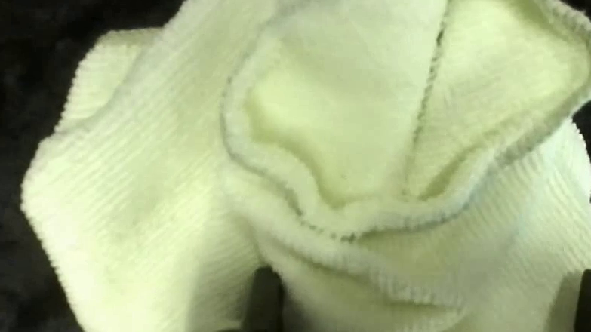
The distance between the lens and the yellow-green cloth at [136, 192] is 15 cm.
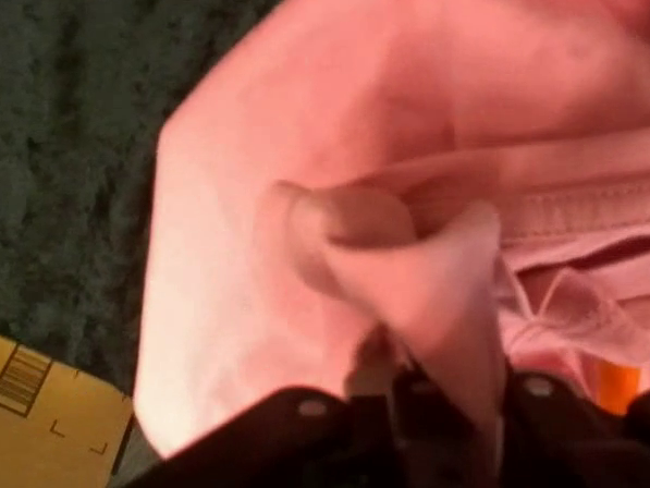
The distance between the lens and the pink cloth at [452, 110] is 17 cm.
